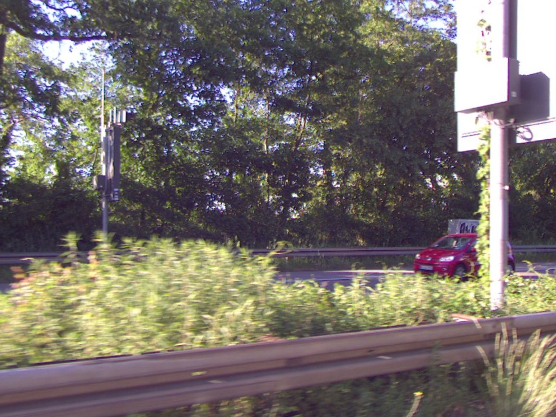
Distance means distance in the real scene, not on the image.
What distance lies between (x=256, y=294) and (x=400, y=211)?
25.0 m

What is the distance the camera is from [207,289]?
3938 millimetres

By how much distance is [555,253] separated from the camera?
96.4 feet

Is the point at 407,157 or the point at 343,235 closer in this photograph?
the point at 407,157

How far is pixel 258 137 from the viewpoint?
27.0 meters

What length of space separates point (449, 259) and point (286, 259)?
5552mm

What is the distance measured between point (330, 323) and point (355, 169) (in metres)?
23.6

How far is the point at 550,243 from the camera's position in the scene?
30.0m

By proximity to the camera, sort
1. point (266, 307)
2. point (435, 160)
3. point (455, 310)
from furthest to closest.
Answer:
point (435, 160) → point (455, 310) → point (266, 307)

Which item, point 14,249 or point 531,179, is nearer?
point 14,249

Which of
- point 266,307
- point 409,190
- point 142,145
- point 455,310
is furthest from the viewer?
point 409,190

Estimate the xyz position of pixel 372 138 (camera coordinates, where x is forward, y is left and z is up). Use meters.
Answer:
(22.46, -3.74, 2.67)

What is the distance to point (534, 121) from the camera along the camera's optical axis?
19.8 ft

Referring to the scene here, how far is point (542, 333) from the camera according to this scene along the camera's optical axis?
4906 millimetres

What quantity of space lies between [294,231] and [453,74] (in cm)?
1891

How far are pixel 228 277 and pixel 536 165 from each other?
34.9 meters

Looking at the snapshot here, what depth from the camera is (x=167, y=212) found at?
69.9ft

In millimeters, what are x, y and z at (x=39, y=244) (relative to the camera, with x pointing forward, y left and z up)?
(17538, 7843, -1157)

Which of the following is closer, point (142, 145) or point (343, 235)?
point (142, 145)

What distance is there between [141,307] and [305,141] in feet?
78.0

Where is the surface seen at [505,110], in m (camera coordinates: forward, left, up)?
(6.32, -2.49, 1.03)

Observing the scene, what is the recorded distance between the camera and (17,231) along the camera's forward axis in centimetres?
1809

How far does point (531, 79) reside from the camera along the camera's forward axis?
608cm
